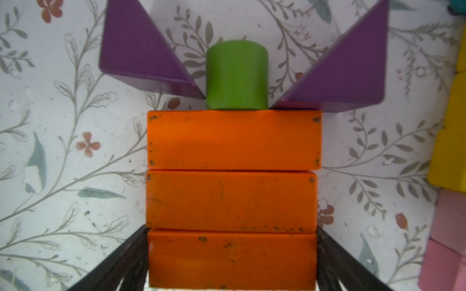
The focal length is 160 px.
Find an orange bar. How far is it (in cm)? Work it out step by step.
Location: (207, 140)
Opposite edges: (147, 139), (321, 140)
Apparent span = sqrt((321 - 147)**2 + (140 - 139)**2) = 174 px
True span ~ 8.8 cm
Distance = focal length * true span / apparent span = 160 * 8.8 / 174 = 8.1 cm
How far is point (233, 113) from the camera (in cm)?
8.2
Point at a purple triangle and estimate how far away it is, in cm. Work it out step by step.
Location: (343, 83)
Opposite edges: (328, 51), (378, 102)
Apparent span = sqrt((378 - 328)**2 + (102 - 51)**2) = 71 px
True span ~ 2.9 cm
Distance = focal length * true span / apparent span = 160 * 2.9 / 71 = 6.5 cm
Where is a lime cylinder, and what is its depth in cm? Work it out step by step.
Location: (237, 60)
Opposite edges: (206, 75), (267, 75)
Apparent span = 267 - 206 = 61 px
True span ~ 3.2 cm
Distance = focal length * true span / apparent span = 160 * 3.2 / 61 = 8.4 cm
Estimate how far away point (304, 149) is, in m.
0.08
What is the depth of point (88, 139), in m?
0.10
